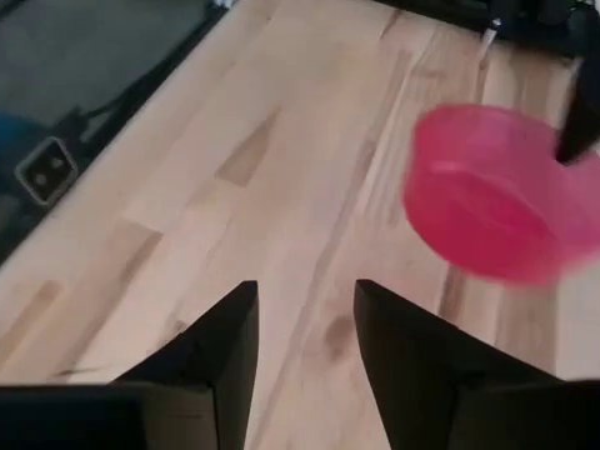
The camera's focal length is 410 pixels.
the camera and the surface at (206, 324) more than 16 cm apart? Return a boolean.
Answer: False
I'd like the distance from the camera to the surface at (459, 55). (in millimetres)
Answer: Around 505 mm
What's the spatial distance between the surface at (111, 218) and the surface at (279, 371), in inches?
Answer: Around 7.2 in
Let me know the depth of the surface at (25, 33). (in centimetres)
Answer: Around 176.0 cm
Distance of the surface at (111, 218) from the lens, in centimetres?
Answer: Around 32.4 cm
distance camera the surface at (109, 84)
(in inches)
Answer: Around 15.6 in
